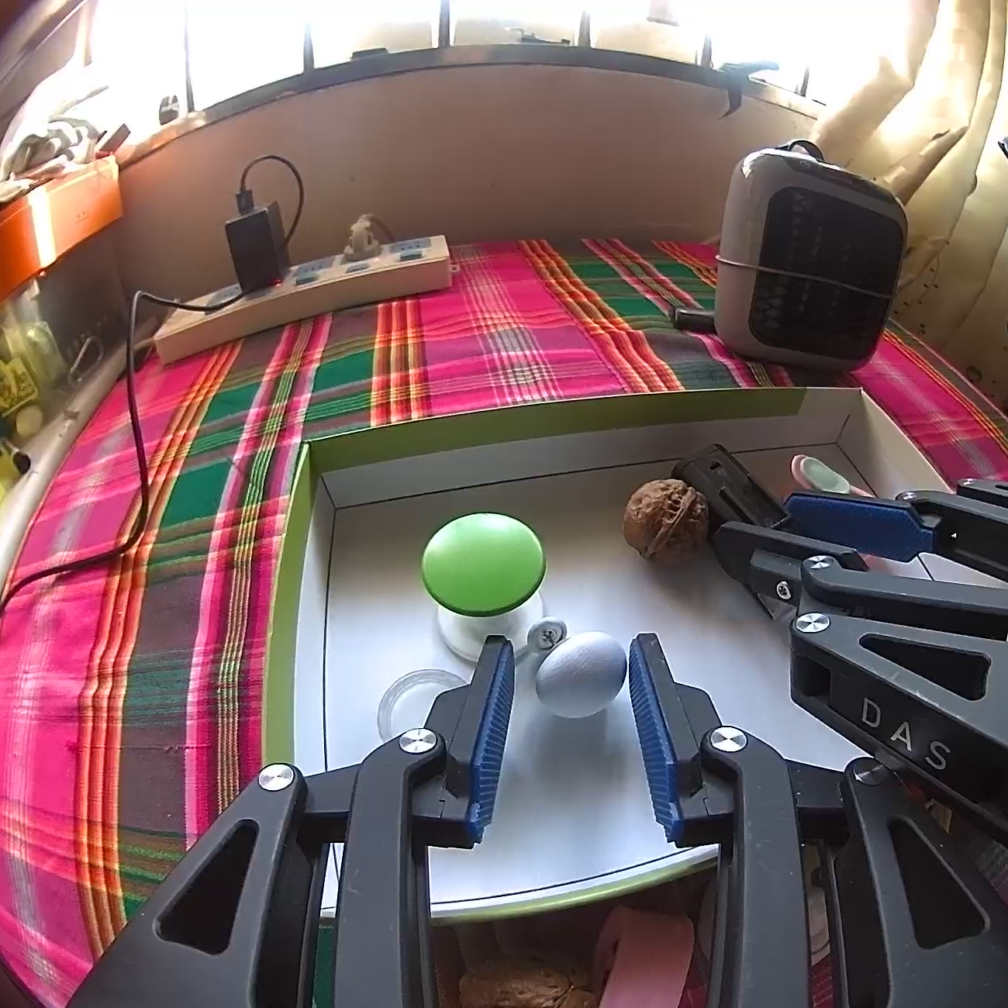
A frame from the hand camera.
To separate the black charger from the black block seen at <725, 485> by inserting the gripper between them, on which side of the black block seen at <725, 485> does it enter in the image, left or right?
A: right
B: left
B

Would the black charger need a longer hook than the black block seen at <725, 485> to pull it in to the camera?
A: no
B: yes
B

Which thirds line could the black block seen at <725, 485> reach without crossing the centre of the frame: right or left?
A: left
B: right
B

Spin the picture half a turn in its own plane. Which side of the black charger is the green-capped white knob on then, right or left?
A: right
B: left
B

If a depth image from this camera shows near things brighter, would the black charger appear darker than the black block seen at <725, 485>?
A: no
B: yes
B

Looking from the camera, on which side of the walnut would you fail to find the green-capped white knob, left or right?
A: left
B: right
B

